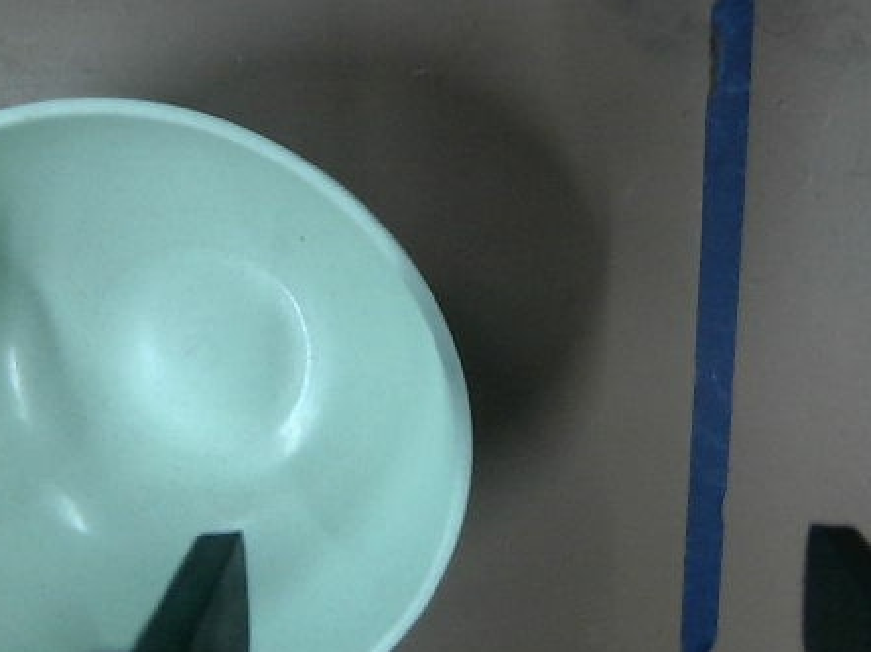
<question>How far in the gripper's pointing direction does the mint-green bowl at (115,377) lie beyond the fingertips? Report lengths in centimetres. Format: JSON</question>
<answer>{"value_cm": 7.1}</answer>
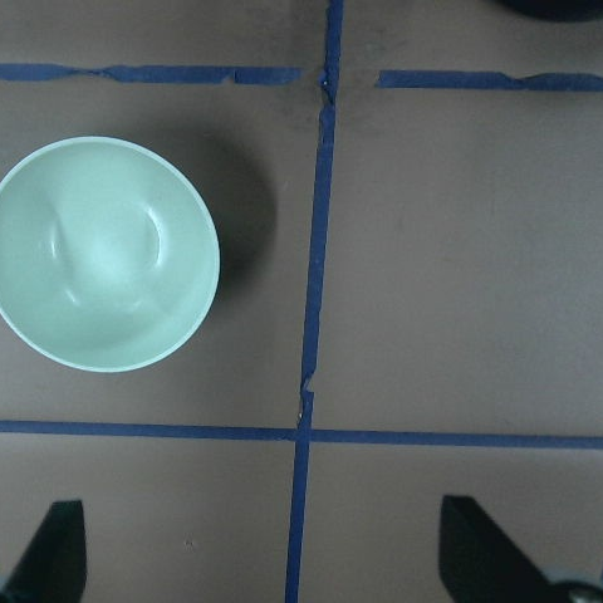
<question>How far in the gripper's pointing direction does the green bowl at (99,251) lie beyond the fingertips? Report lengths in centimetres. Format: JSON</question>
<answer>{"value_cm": 22.7}</answer>
